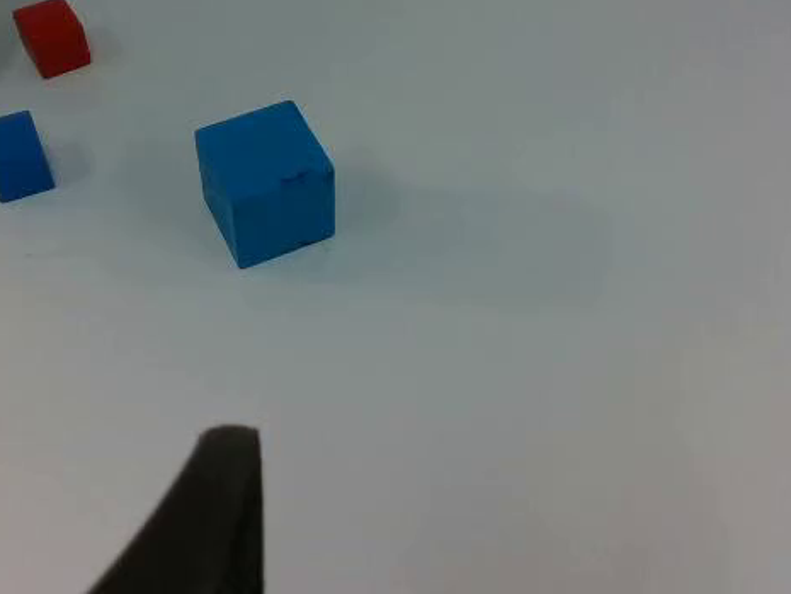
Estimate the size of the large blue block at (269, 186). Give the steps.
Real size ~ 6.8 cm
Opposite edges: (245, 112), (291, 251)
Size in the image = sqrt((291 - 245)**2 + (251 - 112)**2) = 146 px
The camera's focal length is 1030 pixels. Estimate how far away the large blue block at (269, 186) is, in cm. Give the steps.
Distance from the camera = focal length * real size / size in the image = 1030 * 6.8 / 146 = 48.0 cm
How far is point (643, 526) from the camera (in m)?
0.400
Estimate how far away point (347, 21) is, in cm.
60.1
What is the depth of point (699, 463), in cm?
41.6
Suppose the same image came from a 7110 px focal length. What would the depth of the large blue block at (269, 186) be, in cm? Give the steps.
Distance from the camera = focal length * real size / size in the image = 7110 * 6.8 / 146 = 331.2 cm
